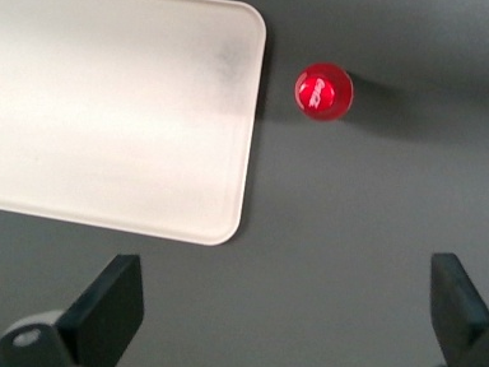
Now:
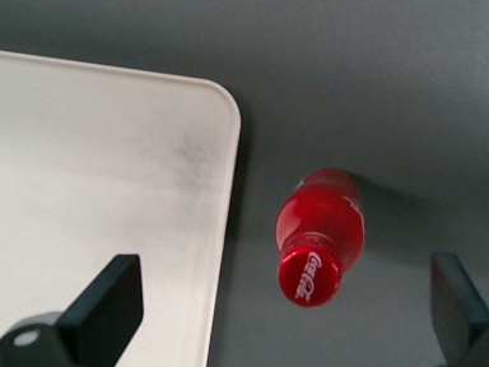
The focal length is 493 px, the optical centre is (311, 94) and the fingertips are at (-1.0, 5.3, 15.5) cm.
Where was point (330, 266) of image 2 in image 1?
[331, 90]
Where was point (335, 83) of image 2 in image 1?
[335, 5]
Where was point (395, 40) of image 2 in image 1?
out of view
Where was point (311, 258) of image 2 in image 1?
[318, 82]
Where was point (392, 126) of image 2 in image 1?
[377, 37]
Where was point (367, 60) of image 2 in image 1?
out of view
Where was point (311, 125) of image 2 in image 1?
[317, 36]
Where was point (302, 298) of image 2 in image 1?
[313, 107]
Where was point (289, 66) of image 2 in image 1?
out of view
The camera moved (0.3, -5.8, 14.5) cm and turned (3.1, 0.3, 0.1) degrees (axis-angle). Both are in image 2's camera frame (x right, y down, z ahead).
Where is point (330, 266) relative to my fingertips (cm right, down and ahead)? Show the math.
Match in image 1: (331, 90)
Lens distortion: small
Corrected for the turn = (331, 90) rotated by (-3.1, -0.3, -0.1) degrees = (328, 117)
Parallax in y = 117 - 266 = -149 px
Pixels from centre = 117 - 94 = 23 px
Depth = (focal length * move down - pixels from centre * move ahead) / parallax = (493 * (-5.8) - 23 * 14.5) / (-149) = (-2859.4 - 333.5) / (-149) = -3192.9 / (-149) = 21.4 cm
Right of the camera = (x - centre x) * depth / focal length = (330 - 311) * 21.4 / 493 = 0.8 cm
Down from the camera = (y - centre y) * depth / focal length = (266 - 94) * 21.4 / 493 = 7.5 cm
From the fingertips = (right, down, depth) - fingertips = (0.8, 7.5, 21.4) - (-1.0, 5.3, 15.5) = (1.8, 2.2, 5.9) cm
Would the fingertips close on that exact spot? no
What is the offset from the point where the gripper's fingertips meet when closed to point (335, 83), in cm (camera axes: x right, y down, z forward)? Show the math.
Match in image 1: (335, 5)
Lens distortion: small
Corrected for the turn = (335, 5) rotated by (-3.1, -0.3, -0.1) degrees = (332, 32)
Parallax in y = 32 - 83 = -51 px
Pixels from centre = 32 - 94 = -62 px
Depth = (focal length * move down - pixels from centre * move ahead) / parallax = (493 * (-5.8) - (-62) * 14.5) / (-51) = (-2859.4 - (-899)) / (-51) = -1960.4 / (-51) = 38.4 cm
Right of the camera = (x - centre x) * depth / focal length = (335 - 311) * 38.4 / 493 = 1.9 cm
Down from the camera = (y - centre y) * depth / focal length = (83 - 94) * 38.4 / 493 = -0.9 cm
From the fingertips = (right, down, depth) - fingertips = (1.9, -0.9, 38.4) - (-1.0, 5.3, 15.5) = (2.9, -6.2, 22.9) cm
Would the fingertips close on that exact spot? no
